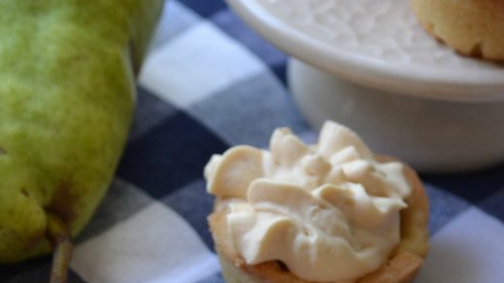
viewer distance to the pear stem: 40.7 centimeters
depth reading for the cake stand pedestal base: 44.3 centimeters
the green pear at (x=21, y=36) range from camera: 42.4 centimeters
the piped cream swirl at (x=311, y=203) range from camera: 39.9 centimeters
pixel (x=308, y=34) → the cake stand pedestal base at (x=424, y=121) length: 3.7 centimeters
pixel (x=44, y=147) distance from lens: 41.1 centimeters
